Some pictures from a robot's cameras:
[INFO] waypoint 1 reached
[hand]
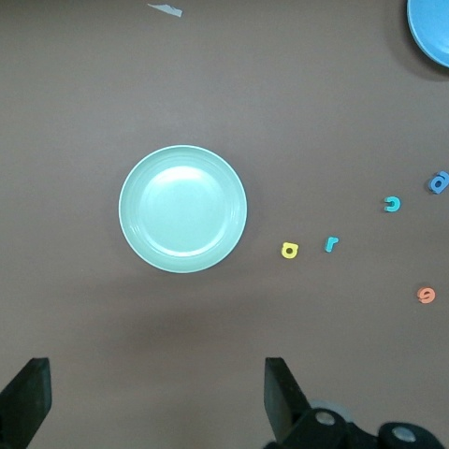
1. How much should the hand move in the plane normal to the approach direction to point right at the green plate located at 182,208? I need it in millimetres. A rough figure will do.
To aim the arm at the green plate located at 182,208, jog it 12 mm right and 58 mm up.
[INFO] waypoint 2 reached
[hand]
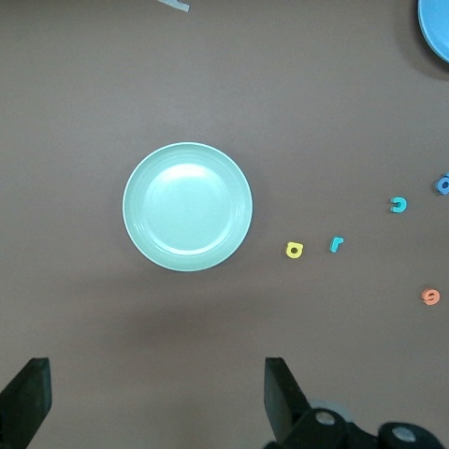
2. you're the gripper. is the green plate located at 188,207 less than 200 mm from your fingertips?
nope
